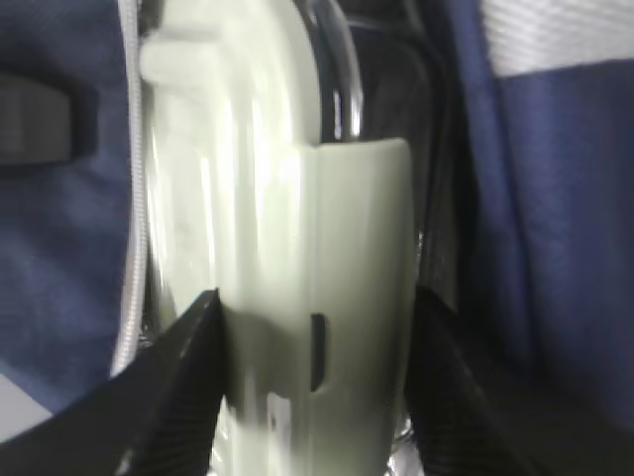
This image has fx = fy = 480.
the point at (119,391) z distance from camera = 76 mm
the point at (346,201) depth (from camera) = 80 mm
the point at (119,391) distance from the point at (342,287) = 39 mm
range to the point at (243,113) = 87 mm
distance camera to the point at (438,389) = 93 mm
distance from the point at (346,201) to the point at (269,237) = 17 mm
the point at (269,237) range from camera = 87 mm
